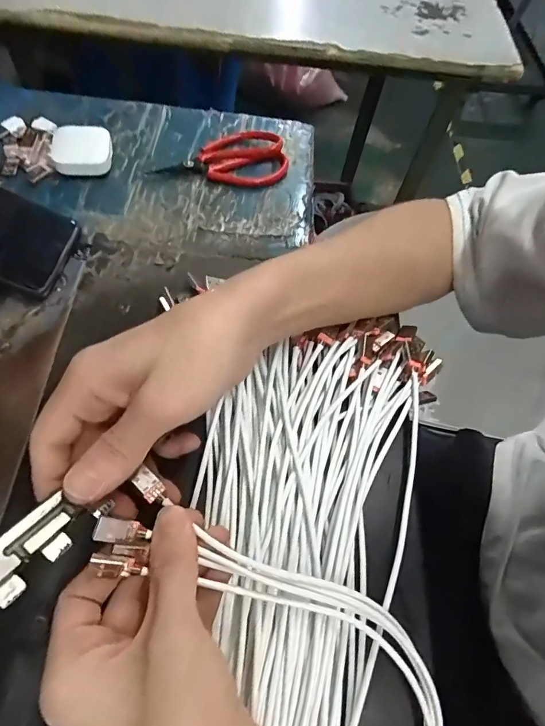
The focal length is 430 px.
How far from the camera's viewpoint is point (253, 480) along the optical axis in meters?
0.266

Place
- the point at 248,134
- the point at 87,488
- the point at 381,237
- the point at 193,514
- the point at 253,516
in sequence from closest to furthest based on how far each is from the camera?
the point at 87,488
the point at 193,514
the point at 253,516
the point at 381,237
the point at 248,134

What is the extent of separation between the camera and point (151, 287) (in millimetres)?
345

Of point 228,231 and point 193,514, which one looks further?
point 228,231

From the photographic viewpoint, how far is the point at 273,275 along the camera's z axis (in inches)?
9.70

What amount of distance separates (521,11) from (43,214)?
161.5 cm

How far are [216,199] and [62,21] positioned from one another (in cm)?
44.6

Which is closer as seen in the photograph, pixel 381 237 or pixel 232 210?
pixel 381 237

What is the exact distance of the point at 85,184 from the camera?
0.383 metres

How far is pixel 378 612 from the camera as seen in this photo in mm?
235

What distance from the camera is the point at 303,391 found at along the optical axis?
0.300m

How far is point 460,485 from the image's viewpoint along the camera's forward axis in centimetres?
49.1

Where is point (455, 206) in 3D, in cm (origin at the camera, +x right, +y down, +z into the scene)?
(14.1, -12.1, 33.2)

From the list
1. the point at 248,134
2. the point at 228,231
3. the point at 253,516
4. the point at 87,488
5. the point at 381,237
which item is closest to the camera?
the point at 87,488

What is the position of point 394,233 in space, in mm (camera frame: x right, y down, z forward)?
(89, -94, 315)

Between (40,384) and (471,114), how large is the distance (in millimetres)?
1927

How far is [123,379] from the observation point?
0.211 metres

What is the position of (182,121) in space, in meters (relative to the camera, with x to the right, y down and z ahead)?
(-0.091, -0.244, 0.436)

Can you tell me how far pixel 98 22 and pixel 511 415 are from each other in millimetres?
1045

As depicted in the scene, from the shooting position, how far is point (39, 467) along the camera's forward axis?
0.710 ft

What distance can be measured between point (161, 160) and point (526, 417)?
923 mm

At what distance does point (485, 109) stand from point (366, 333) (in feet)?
6.002
